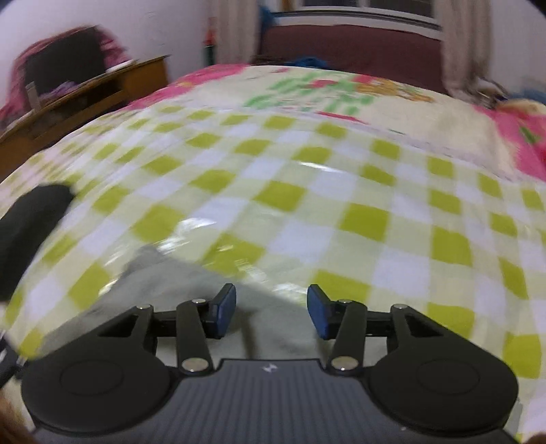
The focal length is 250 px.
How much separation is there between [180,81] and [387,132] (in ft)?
3.344

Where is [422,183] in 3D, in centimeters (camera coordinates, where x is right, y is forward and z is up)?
(24.4, 34.9, 7.0)

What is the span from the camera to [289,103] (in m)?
0.605

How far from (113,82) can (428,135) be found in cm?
160.3

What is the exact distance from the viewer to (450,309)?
0.184 m

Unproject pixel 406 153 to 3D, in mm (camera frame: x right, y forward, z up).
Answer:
(258, 416, 139)

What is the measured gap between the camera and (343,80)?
0.824 m

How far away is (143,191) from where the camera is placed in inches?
13.39

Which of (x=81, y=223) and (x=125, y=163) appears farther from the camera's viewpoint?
(x=125, y=163)

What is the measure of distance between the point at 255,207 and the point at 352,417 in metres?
0.281

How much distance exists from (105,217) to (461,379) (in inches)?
15.18

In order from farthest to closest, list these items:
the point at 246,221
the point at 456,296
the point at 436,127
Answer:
the point at 436,127, the point at 246,221, the point at 456,296

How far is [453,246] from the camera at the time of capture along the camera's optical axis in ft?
0.796

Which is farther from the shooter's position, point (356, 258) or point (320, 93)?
point (320, 93)

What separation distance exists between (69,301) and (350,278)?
0.300 meters

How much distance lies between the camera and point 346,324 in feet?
0.243

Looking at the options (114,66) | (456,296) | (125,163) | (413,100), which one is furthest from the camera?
(114,66)

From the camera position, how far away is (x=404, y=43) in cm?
131.5

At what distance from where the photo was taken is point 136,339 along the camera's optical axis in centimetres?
6.1

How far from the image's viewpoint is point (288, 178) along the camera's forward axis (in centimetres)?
35.2

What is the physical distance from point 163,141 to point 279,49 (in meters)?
1.935

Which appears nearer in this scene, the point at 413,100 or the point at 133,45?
the point at 413,100

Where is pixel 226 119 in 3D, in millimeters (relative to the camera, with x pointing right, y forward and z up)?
(-100, 553, 252)
